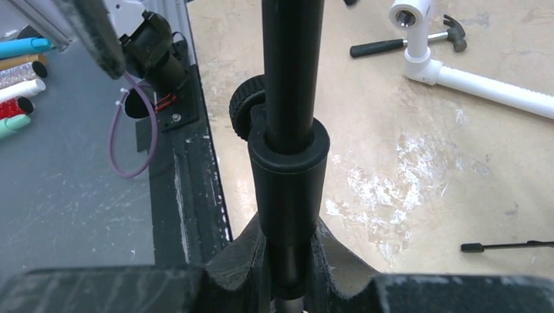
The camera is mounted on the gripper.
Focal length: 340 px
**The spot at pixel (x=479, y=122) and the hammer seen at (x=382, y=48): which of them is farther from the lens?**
The hammer seen at (x=382, y=48).

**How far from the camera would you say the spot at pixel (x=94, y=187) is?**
About 56.5 cm.

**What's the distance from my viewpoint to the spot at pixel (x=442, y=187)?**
About 40.2 cm.

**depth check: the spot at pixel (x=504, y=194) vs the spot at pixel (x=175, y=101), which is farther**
The spot at pixel (x=175, y=101).

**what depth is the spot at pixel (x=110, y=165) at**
About 57.5 cm.

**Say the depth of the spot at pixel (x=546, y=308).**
About 3.0 cm.

